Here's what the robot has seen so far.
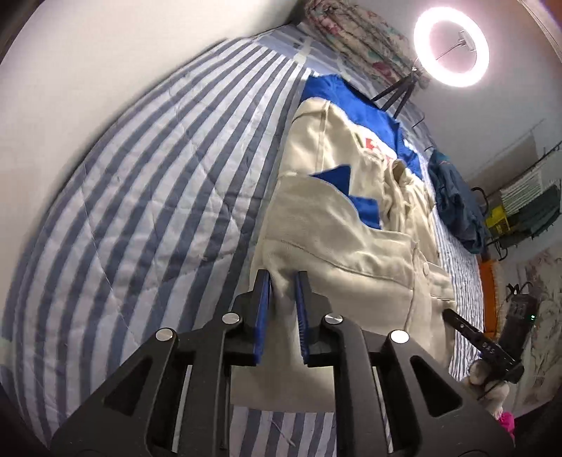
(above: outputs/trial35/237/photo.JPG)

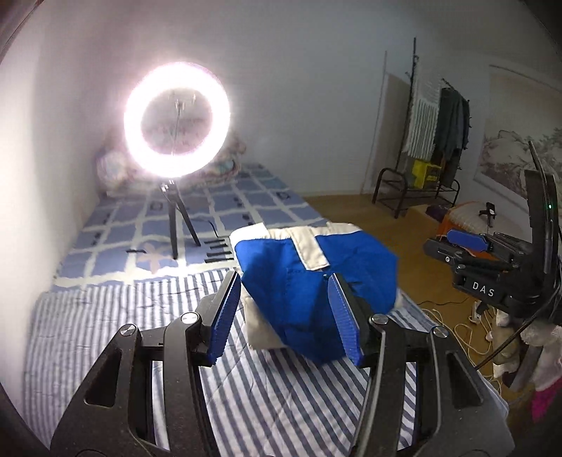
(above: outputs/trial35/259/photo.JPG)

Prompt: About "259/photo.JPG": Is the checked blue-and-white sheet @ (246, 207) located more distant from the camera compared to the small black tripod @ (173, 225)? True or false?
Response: True.

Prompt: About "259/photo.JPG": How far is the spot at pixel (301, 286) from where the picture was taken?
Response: 34.8 cm.

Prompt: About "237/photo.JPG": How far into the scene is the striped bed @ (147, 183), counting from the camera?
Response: 15.1 cm.

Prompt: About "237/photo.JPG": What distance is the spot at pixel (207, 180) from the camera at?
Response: 17.8 cm.

